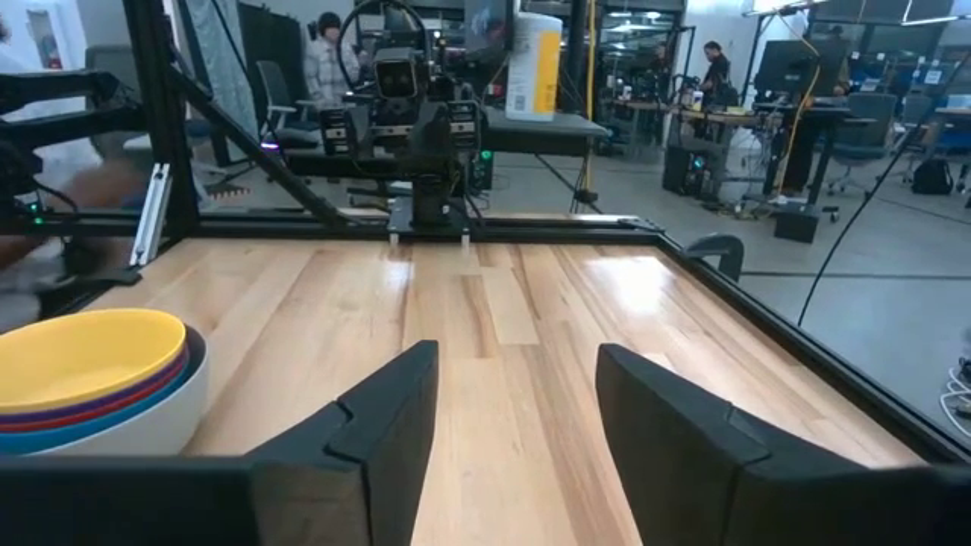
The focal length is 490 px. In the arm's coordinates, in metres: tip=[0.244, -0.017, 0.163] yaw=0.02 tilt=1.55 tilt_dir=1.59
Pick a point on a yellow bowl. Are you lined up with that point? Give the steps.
Yellow bowl: at (82, 355)
Spot straight below the gripper: below the image
Offset right in the image ≈ -0.293 m
Offset up in the image ≈ 0.209 m
Image right, in the arm's axes = (cos(yaw), sin(yaw)) = (cos(0.02), sin(0.02)) = (1.000, 0.020)
Image up, in the arm's axes = (-sin(yaw), cos(yaw)) = (-0.020, 1.000)
Move = offset right · image right + offset up · image up = -0.293 · (1.000, 0.020) + 0.209 · (-0.020, 1.000) = (-0.297, 0.203) m
Goal = tip + move = (0.244, -0.017) + (-0.297, 0.203) = (-0.053, 0.186) m
Distance to move = √((-0.297)² + 0.203²) = 0.360 m
Lined up (within 0.02 m)? 0.360 ≥ 0.02, so no
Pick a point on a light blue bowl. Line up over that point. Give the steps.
Light blue bowl: at (38, 437)
Spot straight below the gripper: below the image
Offset right in the image ≈ -0.245 m
Offset up in the image ≈ 0.117 m
Image right, in the arm's axes = (cos(yaw), sin(yaw)) = (cos(0.02), sin(0.02)) = (1.000, 0.020)
Image up, in the arm's axes = (-sin(yaw), cos(yaw)) = (-0.020, 1.000)
Move = offset right · image right + offset up · image up = -0.245 · (1.000, 0.020) + 0.117 · (-0.020, 1.000) = (-0.247, 0.112) m
Goal = tip + move = (0.244, -0.017) + (-0.247, 0.112) = (-0.003, 0.095) m
Distance to move = √((-0.247)² + 0.112²) = 0.271 m
Lined up already (within 0.02 m)? 0.271 ≥ 0.02, so no
